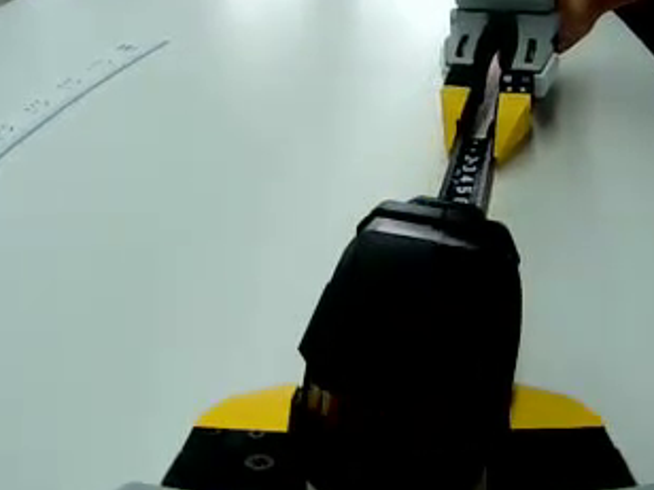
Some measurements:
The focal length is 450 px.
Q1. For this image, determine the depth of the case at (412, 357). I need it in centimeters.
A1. 8.4 centimetres

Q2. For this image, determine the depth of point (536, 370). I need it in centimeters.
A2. 16.0 centimetres

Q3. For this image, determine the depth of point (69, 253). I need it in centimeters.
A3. 20.2 centimetres

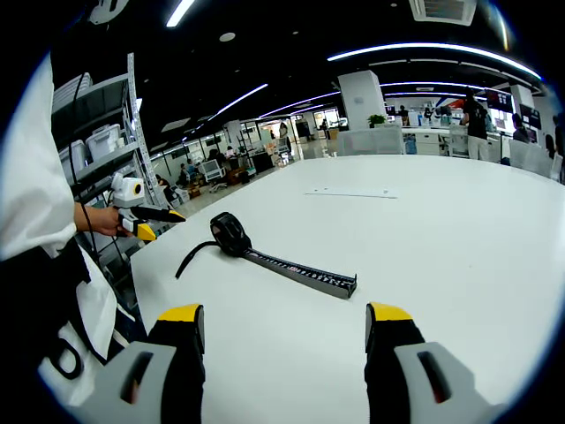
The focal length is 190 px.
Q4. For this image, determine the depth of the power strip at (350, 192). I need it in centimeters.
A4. 52.3 centimetres

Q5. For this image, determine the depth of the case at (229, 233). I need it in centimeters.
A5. 35.1 centimetres

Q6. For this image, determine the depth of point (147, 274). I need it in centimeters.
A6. 38.3 centimetres

